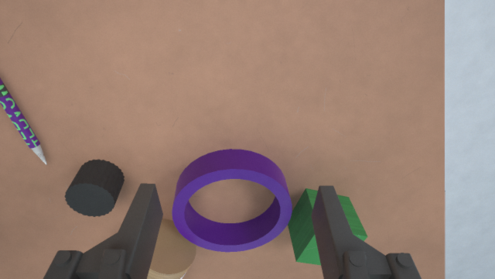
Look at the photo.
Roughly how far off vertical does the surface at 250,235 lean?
0 deg
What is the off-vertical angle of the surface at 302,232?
0 deg
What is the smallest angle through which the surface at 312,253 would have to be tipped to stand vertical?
90 deg
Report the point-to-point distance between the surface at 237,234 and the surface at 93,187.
12.6 cm
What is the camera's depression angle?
55 deg
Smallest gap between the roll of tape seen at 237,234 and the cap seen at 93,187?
4.1 cm
